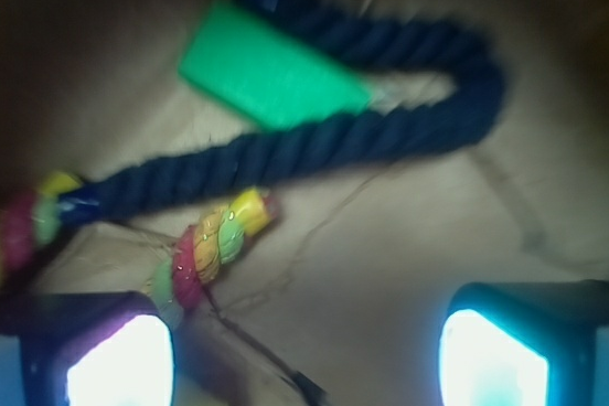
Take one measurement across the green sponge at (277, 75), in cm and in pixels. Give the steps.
Actual span ≈ 2.9 cm
Opposite edges: (253, 119), (297, 41)
Apparent span = √((297 - 253)² + (119 - 41)²) = 90 px
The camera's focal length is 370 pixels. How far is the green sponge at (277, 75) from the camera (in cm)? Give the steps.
Distance = focal length × actual span / apparent span = 370 × 2.9 / 90 = 11.9 cm
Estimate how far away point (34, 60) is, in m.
0.100
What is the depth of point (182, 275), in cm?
11.2
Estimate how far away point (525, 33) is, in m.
0.131
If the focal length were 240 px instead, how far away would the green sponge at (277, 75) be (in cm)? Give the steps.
Distance = focal length × actual span / apparent span = 240 × 2.9 / 90 = 7.7 cm
